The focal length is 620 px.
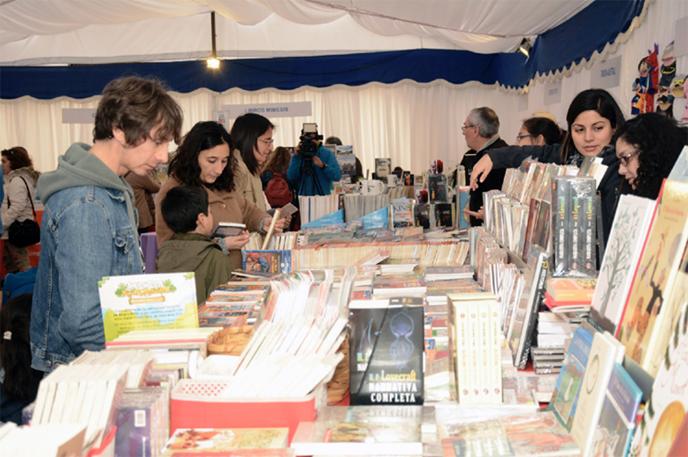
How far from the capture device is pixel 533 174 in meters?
2.55

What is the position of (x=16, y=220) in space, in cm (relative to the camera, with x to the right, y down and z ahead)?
(-358, -9, 676)

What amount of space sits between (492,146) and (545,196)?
2885 mm

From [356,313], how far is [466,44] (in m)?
9.05

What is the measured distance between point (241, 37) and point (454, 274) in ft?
32.0

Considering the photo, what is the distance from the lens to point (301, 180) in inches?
277

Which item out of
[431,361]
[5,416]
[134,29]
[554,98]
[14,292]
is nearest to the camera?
[431,361]

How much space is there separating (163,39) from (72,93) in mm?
2268

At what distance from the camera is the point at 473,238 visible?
327cm

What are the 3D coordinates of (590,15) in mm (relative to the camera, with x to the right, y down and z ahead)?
(2458, -2126, 6148)

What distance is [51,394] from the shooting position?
1280 millimetres

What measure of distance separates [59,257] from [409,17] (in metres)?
6.20

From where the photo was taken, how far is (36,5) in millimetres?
7000

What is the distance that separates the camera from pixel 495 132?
513 cm

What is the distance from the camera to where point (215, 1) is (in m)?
7.46

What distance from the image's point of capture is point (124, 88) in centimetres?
193

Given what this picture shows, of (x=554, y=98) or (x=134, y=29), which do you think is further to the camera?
(x=134, y=29)

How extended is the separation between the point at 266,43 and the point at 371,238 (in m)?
8.52

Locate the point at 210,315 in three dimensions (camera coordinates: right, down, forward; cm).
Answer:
(-52, 34, 242)

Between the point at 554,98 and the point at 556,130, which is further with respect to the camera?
the point at 554,98

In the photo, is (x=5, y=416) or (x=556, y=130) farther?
(x=556, y=130)

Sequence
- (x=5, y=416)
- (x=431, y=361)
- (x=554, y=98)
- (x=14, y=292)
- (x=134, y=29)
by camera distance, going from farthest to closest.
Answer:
(x=134, y=29)
(x=554, y=98)
(x=14, y=292)
(x=5, y=416)
(x=431, y=361)

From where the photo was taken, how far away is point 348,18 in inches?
438
